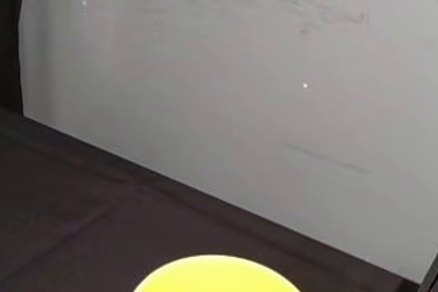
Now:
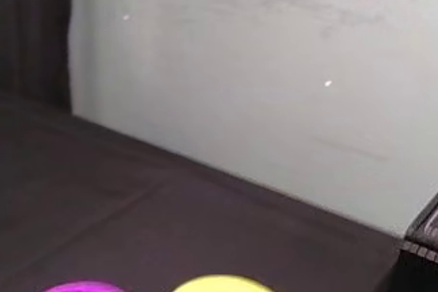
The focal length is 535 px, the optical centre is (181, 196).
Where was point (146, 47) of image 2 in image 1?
[106, 38]
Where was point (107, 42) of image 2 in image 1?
[63, 30]
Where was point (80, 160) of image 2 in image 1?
[25, 171]
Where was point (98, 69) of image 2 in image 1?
[53, 59]
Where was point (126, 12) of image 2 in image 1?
out of view
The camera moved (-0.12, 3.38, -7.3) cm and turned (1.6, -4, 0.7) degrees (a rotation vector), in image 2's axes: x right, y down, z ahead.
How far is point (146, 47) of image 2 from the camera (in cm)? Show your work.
Same point in image 1: (106, 38)
Lens distortion: small
Corrected for the turn = (106, 38) rotated by (-1.6, 4, -0.7) degrees = (142, 56)
Parallax in y = 56 - 47 = 9 px, too small to triangulate
Estimated depth ≈ 94.7 cm
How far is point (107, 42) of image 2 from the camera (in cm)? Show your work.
Same point in image 1: (63, 30)
Lens distortion: small
Corrected for the turn = (63, 30) rotated by (-1.6, 4, -0.7) degrees = (101, 49)
Parallax in y = 49 - 42 = 7 px, too small to triangulate
Estimated depth ≈ 100.1 cm
